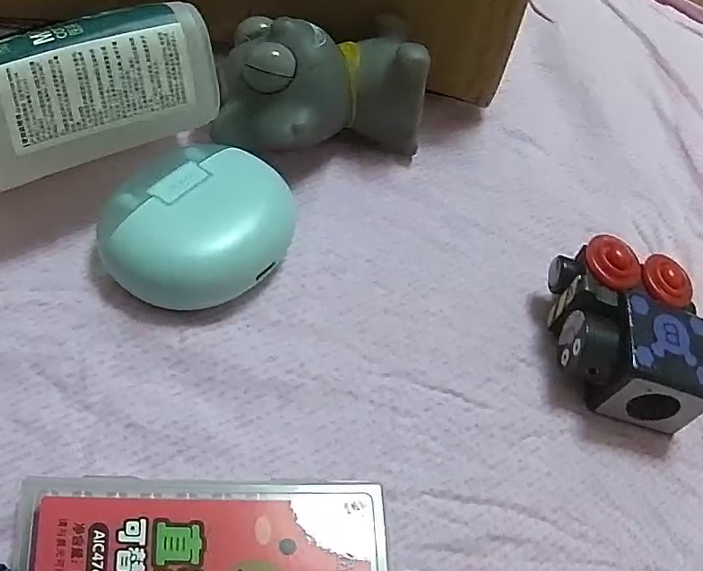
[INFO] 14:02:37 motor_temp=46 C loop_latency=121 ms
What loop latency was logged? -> The logged loop latency was 121 ms.
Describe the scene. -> Several small items lie on a wrinkled pale pink cloth. A bottle, a grey animal figure and a mint-green rounded case are near the top left, in front of a brown box. A toy vehicle is on the right, and a clear-edged case with a red printed label is at the bottom.
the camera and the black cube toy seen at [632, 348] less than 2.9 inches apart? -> No.
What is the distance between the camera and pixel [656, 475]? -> Roughly 7.4 inches.
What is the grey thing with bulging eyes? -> It is a toy animal figure with a yellow band around its neck.
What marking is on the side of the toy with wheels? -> A purplish-blue emblem
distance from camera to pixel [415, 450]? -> Roughly 6.9 inches from the viewpoint.
